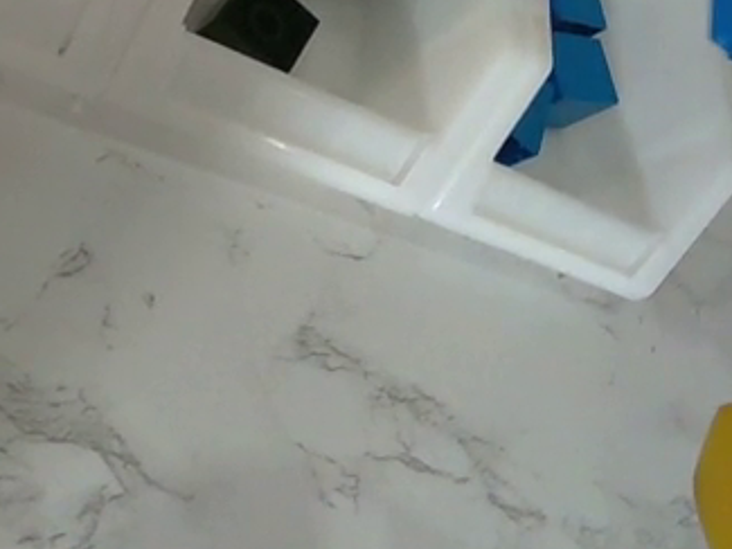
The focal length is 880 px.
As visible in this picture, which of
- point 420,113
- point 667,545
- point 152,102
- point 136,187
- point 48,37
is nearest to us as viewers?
point 48,37

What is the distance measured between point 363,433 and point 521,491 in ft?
0.25

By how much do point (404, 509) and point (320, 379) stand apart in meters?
0.05

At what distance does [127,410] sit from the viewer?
260 millimetres

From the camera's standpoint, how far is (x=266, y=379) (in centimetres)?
29.3

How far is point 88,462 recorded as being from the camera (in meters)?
0.25

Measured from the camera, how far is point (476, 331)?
0.36m

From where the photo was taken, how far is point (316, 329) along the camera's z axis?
310mm

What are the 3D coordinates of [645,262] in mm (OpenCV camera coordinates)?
(109, -6, 367)

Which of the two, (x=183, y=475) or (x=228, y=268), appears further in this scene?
(x=228, y=268)

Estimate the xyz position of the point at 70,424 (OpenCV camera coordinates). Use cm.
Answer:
(-8.4, 4.3, 24.9)

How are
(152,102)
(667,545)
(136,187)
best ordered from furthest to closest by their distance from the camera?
(667,545)
(136,187)
(152,102)

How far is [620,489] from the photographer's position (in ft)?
1.27

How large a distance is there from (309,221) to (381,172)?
1.48 inches

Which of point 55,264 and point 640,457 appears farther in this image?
point 640,457

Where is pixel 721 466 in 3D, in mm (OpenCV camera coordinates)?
(36, 20, 100)

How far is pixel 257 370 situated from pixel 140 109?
94 millimetres

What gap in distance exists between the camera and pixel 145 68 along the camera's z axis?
0.803ft

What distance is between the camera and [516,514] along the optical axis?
34.8cm

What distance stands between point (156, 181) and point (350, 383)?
0.318 feet

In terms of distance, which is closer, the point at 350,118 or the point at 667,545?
the point at 350,118

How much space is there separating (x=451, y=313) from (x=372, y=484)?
0.08m

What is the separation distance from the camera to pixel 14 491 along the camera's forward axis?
0.770 feet
